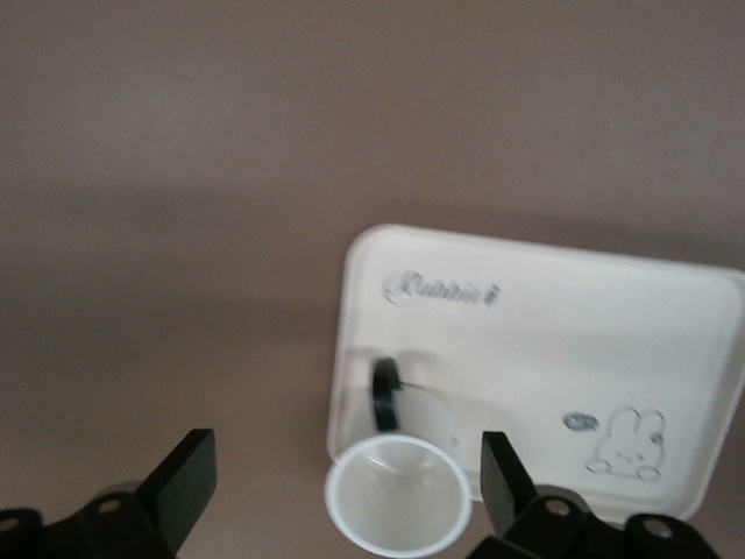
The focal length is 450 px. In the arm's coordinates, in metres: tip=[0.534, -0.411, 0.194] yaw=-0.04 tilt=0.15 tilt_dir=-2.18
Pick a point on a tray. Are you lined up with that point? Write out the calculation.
Tray: pixel (603, 360)
Where the gripper would land: (383, 310)
Gap right in the image ≈ 0.171 m
Gap up in the image ≈ -0.039 m
Image right, in the arm's axes = (cos(yaw), sin(yaw)) = (cos(-0.04), sin(-0.04)) = (0.999, -0.040)
Image up, in the arm's axes = (-sin(yaw), cos(yaw)) = (0.040, 0.999)
Move = gap right × image right + gap up × image up = 0.171 × (0.999, -0.040) + (-0.039) × (0.040, 0.999) = (0.169, -0.046) m
Target = tip + move = (0.534, -0.411) + (0.169, -0.046) = (0.703, -0.457) m
Distance to move = √(0.169² + (-0.046)²) = 0.175 m
Lined up (within 0.02 m)? 0.175 ≥ 0.02, so no
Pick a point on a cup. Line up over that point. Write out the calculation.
Cup: pixel (397, 486)
Where the gripper would land: (383, 310)
Gap right in the image ≈ 0.011 m
Gap up in the image ≈ -0.133 m
Image right, in the arm's axes = (cos(yaw), sin(yaw)) = (cos(-0.04), sin(-0.04)) = (0.999, -0.040)
Image up, in the arm's axes = (-sin(yaw), cos(yaw)) = (0.040, 0.999)
Move = gap right × image right + gap up × image up = 0.011 × (0.999, -0.040) + (-0.133) × (0.040, 0.999) = (0.006, -0.133) m
Target = tip + move = (0.534, -0.411) + (0.006, -0.133) = (0.540, -0.544) m
Distance to move = √(0.006² + (-0.133)²) = 0.133 m
Lined up already (within 0.02 m)? 0.133 ≥ 0.02, so no
